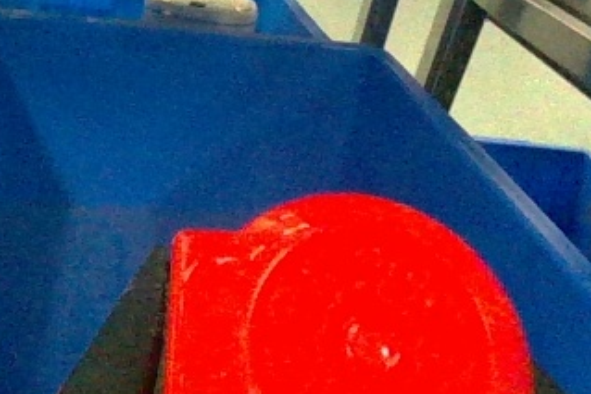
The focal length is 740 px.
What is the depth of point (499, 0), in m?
0.92
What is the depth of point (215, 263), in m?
0.07
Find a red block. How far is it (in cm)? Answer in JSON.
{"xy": [339, 365], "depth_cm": 6.3}
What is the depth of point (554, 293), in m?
0.35
